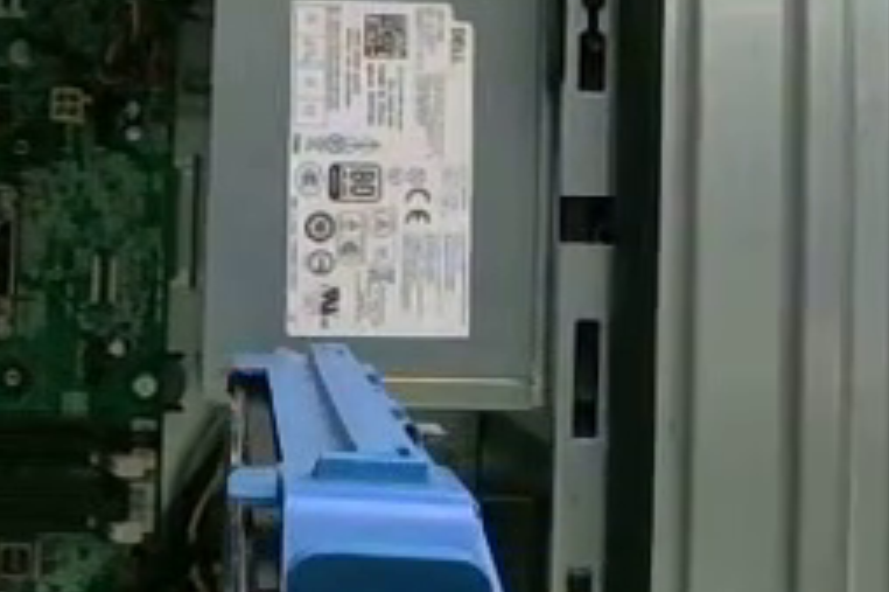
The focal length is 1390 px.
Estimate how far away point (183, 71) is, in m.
0.46
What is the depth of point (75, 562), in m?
0.45
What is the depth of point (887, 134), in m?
0.49
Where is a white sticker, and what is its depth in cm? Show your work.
Location: (379, 68)
Endpoints: (379, 5), (379, 334)
Span in the image = 334 − 5 = 329 px
Real span ≈ 7.6 cm
Depth = focal length × real span / span in the image = 1390 × 7.6 / 329 = 32.1 cm
